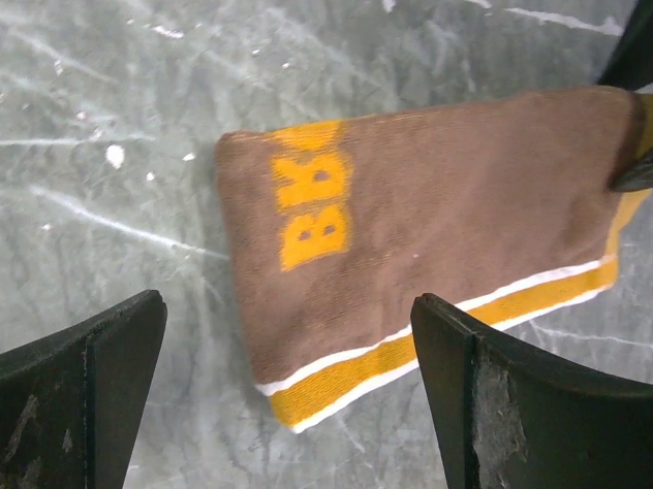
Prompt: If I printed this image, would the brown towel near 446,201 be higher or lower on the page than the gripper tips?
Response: higher

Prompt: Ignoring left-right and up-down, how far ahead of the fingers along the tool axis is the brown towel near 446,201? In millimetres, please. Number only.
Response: 76

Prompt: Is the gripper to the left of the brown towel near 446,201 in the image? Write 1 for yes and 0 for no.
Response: 1

